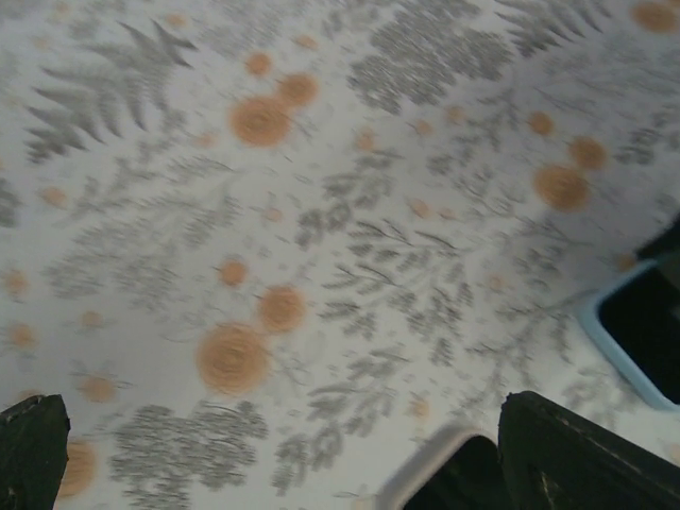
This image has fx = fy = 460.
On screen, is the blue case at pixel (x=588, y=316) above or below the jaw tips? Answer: above
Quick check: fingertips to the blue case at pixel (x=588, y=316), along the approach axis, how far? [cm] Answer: 17.2 centimeters
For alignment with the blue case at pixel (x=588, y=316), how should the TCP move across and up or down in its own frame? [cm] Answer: right 19.2 centimeters / down 8.3 centimeters
